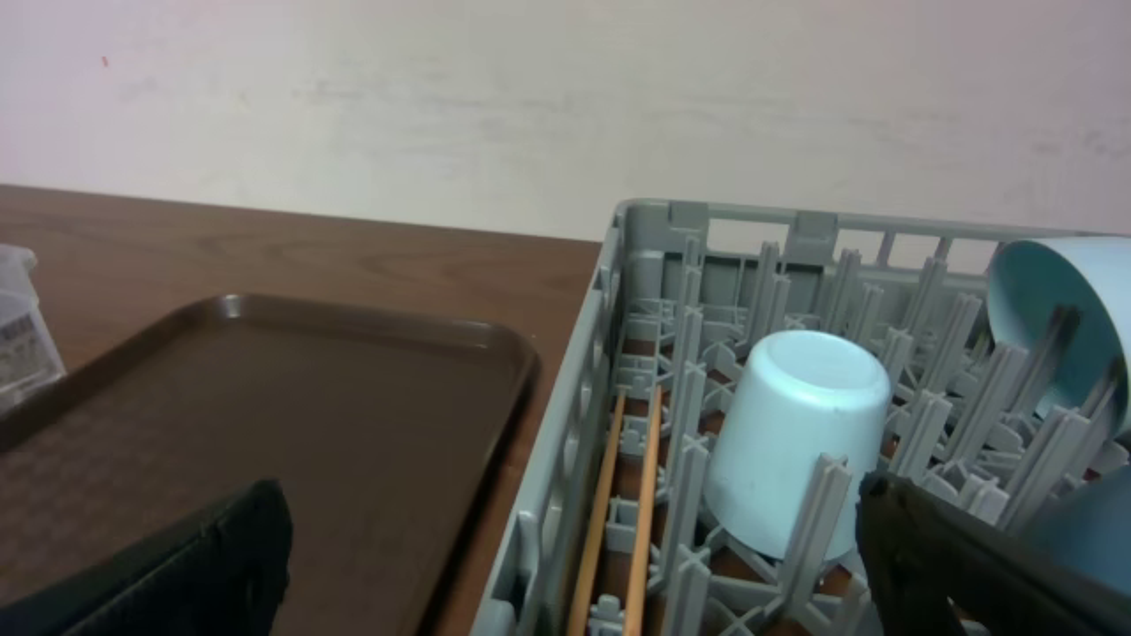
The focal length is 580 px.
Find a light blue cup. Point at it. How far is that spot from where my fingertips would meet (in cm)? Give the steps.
Where the fingertips would meet: pixel (559, 525), depth ≈ 9.5 cm
Light blue cup: pixel (806, 412), depth ≈ 22.7 cm
Forward = object depth - fingertip depth = 22.7 - 9.5 = 13.2 cm
Right of the fingertips ≈ 9.8 cm
Down from the fingertips ≈ 0.4 cm
Total distance = √(forward² + right² + down²) = √(13.2² + 9.8² + 0.4²) = 16.4 cm
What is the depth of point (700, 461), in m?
0.237
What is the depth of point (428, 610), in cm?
25.9
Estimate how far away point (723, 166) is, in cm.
56.2
